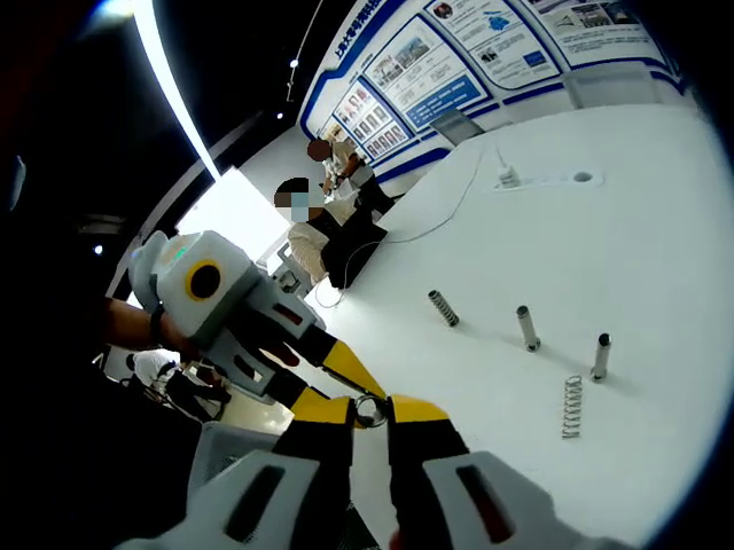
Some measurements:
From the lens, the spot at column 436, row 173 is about 85 cm away.
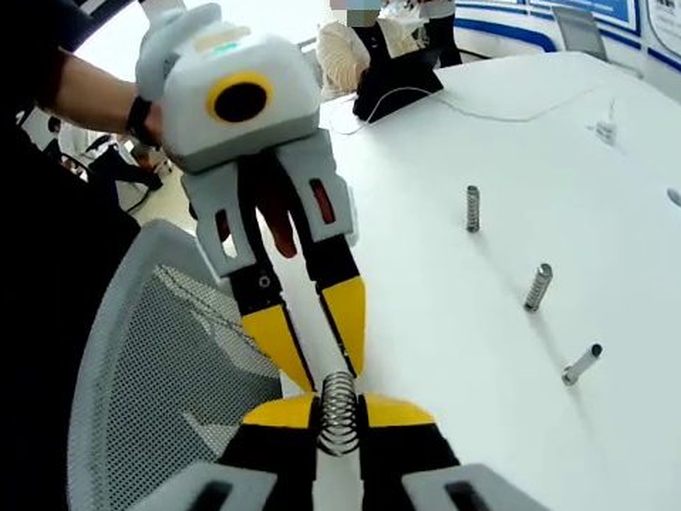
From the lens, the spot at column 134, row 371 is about 20 cm away.
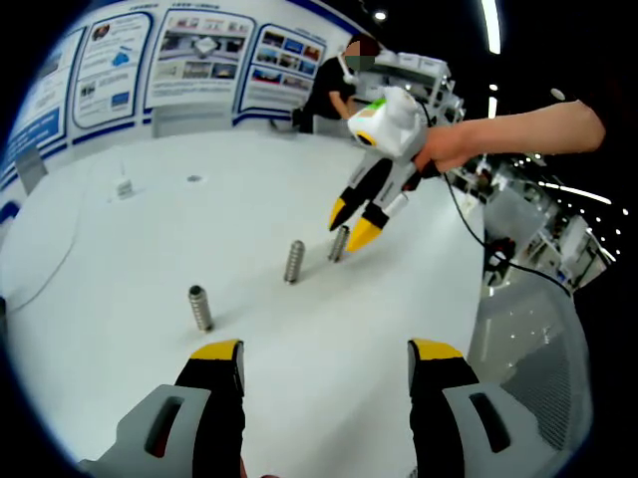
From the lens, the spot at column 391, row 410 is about 15 cm away.
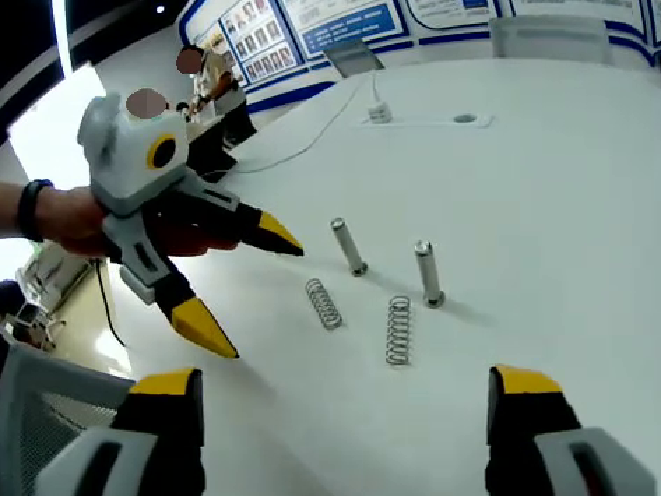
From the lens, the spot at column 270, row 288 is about 30 cm away.
